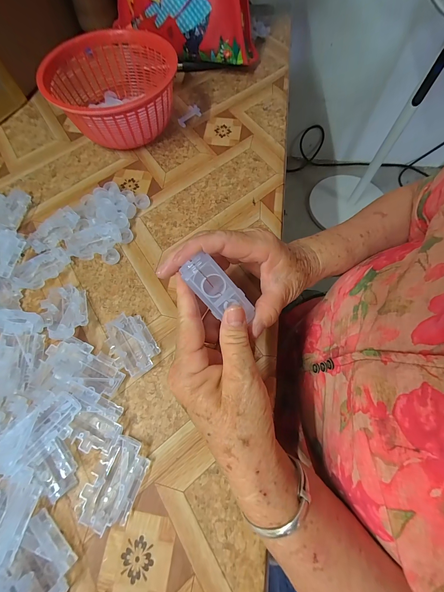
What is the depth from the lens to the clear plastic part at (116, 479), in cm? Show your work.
Opposite edges: (140, 442), (88, 528)
Real span parallel to the image plane ~ 9.0 cm
Apparent span = sqrt((140 - 88)**2 + (528 - 442)**2) = 100 px
Focal length ~ 250 px
Distance = focal length * real span / apparent span = 250 * 9.0 / 100 = 22.5 cm
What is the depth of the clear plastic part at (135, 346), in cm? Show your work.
Opposite edges: (114, 319), (148, 371)
Real span parallel to the image plane ~ 6.8 cm
Apparent span = sqrt((148 - 114)**2 + (371 - 319)**2) = 62 px
Distance = focal length * real span / apparent span = 250 * 6.8 / 62 = 27.4 cm
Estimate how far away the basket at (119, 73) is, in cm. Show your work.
Opposite edges: (35, 78), (174, 78)
Real span parallel to the image plane ~ 21.1 cm
Apparent span = 174 - 35 = 139 px
Distance = focal length * real span / apparent span = 250 * 21.1 / 139 = 37.9 cm
